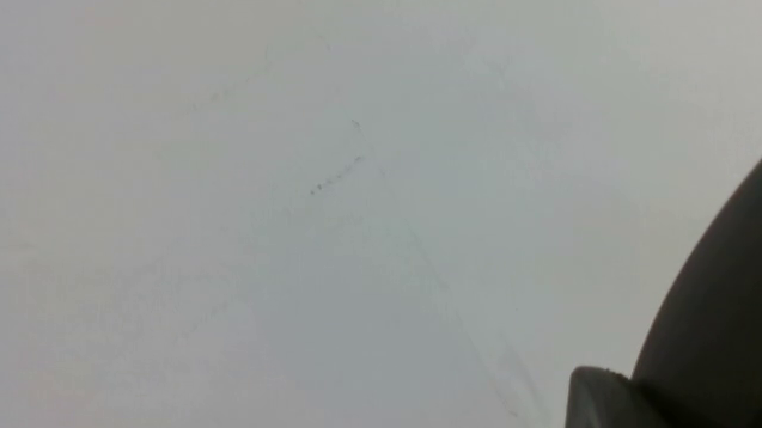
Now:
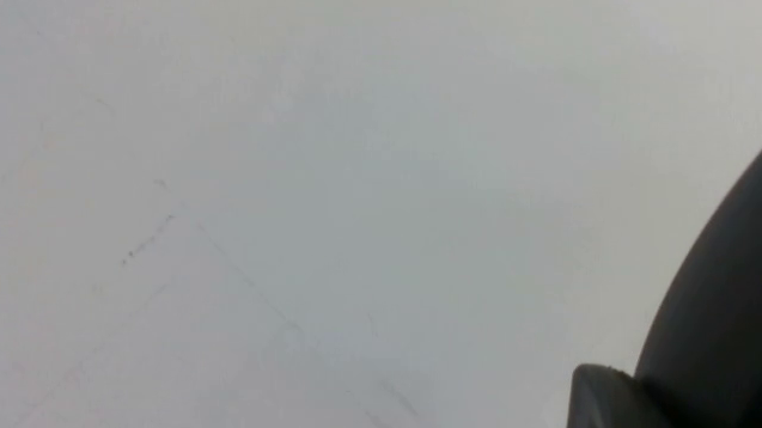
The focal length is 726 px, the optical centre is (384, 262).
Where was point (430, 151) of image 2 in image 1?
[596, 131]
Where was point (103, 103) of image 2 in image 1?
[316, 33]
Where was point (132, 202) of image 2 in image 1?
[323, 132]
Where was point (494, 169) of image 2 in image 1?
[653, 160]
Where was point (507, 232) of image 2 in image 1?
[653, 225]
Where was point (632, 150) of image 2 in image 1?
out of view
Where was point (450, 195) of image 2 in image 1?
[607, 178]
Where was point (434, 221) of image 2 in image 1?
[587, 202]
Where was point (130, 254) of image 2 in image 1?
[314, 181]
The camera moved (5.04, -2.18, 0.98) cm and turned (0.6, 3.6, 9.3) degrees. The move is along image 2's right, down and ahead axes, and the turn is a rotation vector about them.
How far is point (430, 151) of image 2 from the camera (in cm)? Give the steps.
Match in image 1: (596, 131)
Lens distortion: small
With the camera's turn undone = (596, 131) rotated by (-0.6, -3.6, -9.3) degrees = (524, 112)
Shift in x = 524 - 430 = 94 px
Pixels from centre = 524 - 384 = 140 px
Depth = (focal length * move right - pixels from centre * move ahead) / shift = (726 * 5.04 - 140 * 0.98) / 94 = (3659.04 - 137.2) / 94 = 3521.84 / 94 = 37.5 cm
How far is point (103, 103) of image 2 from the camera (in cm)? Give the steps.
Match in image 1: (316, 33)
Lens distortion: small
With the camera's turn undone = (316, 33) rotated by (-0.6, -3.6, -9.3) degrees = (234, 57)
Shift in x = 234 - 103 = 131 px
Pixels from centre = 234 - 384 = -150 px
Depth = (focal length * move right - pixels from centre * move ahead) / shift = (726 * 5.04 - (-150) * 0.98) / 131 = (3659.04 - (-147)) / 131 = 3806.04 / 131 = 29.1 cm
